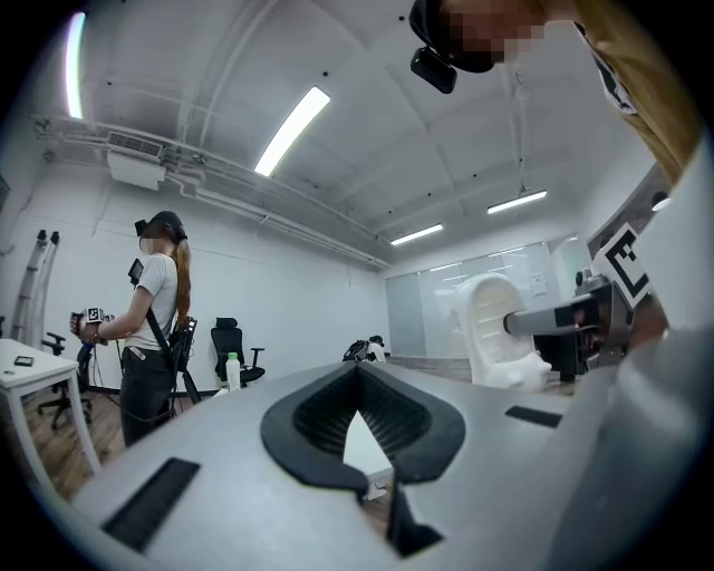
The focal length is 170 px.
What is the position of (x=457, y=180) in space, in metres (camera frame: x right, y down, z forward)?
(2.231, -2.227, 3.018)

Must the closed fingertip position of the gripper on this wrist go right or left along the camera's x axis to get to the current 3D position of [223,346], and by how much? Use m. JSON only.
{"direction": "left", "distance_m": 1.811}

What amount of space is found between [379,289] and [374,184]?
3218 millimetres

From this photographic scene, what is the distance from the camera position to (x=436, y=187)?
328.0 cm

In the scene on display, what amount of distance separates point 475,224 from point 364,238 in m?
3.162

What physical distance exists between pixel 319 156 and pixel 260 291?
255.5cm

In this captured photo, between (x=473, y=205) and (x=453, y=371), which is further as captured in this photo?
(x=473, y=205)

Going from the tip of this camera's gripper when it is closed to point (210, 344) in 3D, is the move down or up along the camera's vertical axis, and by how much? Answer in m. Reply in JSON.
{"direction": "down", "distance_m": 0.837}

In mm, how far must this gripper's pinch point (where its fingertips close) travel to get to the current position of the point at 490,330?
182

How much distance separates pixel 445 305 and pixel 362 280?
7.933 ft

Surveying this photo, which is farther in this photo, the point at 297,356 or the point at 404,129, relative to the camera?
the point at 297,356

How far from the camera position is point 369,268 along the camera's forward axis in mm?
5399

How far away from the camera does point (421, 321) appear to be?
444.3cm

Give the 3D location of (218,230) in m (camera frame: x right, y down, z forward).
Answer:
(-2.211, -0.831, 2.205)

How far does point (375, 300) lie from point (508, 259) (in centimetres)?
381.7

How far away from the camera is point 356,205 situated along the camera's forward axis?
3878mm

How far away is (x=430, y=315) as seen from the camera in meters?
4.309

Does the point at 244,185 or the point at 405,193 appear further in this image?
the point at 405,193

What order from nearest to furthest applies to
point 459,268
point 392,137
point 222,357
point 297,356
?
point 222,357 < point 392,137 < point 297,356 < point 459,268

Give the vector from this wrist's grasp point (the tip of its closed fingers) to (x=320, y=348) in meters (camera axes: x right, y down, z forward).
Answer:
(-0.753, 1.371, 3.299)

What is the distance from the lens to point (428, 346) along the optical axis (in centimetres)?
417.3

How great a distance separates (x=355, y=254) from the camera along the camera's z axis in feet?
13.983

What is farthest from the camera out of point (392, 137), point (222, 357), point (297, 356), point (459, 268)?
point (459, 268)

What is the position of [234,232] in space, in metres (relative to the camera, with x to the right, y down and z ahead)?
(-2.035, -0.833, 2.425)

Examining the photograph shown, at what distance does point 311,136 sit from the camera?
2101 mm

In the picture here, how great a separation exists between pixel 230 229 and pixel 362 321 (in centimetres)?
372.4

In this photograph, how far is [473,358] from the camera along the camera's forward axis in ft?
0.576
